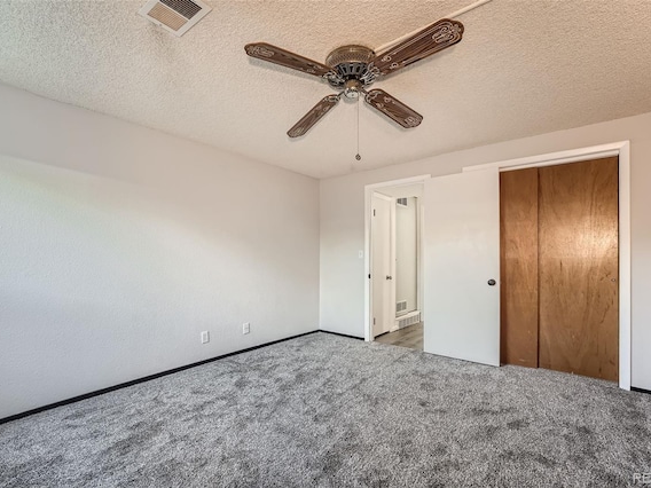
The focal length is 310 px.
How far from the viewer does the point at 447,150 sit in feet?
11.5

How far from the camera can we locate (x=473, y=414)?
221cm

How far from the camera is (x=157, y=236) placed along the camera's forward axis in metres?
3.09

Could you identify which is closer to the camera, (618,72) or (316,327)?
(618,72)

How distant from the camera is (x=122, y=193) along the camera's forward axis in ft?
9.44

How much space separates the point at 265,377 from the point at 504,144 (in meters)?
3.43

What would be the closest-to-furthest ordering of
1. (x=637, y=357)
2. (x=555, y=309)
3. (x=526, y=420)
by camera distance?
1. (x=526, y=420)
2. (x=637, y=357)
3. (x=555, y=309)

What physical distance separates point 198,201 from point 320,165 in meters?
1.60

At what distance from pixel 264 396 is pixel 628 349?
3153mm

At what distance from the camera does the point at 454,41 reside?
132cm

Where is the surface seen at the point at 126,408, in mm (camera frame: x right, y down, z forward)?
(-1522, 1266, 2444)

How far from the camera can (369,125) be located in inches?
112

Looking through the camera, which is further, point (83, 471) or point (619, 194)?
point (619, 194)

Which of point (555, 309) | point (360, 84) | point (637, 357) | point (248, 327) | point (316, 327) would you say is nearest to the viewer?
point (360, 84)

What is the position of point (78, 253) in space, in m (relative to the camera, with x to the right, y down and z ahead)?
(-2.02, 0.08, 2.62)

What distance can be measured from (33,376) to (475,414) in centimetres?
329

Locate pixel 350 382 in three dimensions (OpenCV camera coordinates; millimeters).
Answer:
(235, 1275, 2828)

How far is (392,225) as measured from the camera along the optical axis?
4861 mm

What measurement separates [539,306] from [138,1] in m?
3.91

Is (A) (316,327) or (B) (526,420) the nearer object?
(B) (526,420)

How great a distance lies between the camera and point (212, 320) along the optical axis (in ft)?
11.5

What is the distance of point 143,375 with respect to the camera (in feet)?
9.72

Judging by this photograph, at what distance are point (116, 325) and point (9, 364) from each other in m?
0.66
